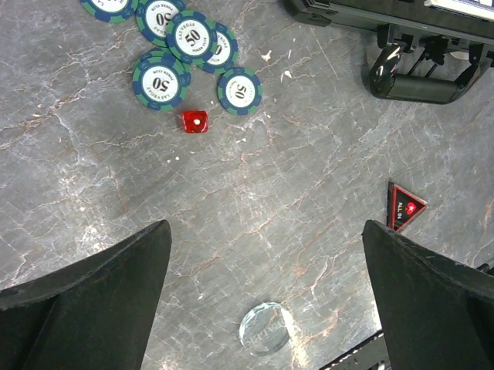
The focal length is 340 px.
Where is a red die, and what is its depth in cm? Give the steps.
Pixel: (196, 119)
Endpoints: (183, 122), (208, 122)
Apparent span = 208 − 183 = 25 px
Real span ≈ 1.9 cm
Distance = focal length × real span ÷ apparent span = 340 × 1.9 ÷ 25 = 25.8 cm
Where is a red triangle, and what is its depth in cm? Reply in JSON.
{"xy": [407, 204], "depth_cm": 38.8}
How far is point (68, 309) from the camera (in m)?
0.073
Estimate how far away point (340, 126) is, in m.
0.338
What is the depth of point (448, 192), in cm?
42.2
